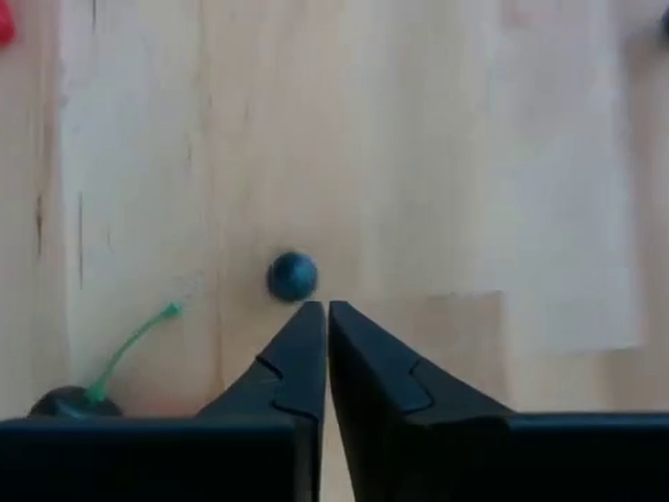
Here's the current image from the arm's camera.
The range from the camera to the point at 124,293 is 131 millimetres.
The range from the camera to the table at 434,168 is 145 millimetres.
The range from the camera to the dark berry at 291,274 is 136 millimetres.
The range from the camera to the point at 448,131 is 146 millimetres.
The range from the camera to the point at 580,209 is 150 millimetres.
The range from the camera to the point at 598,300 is 149 millimetres.
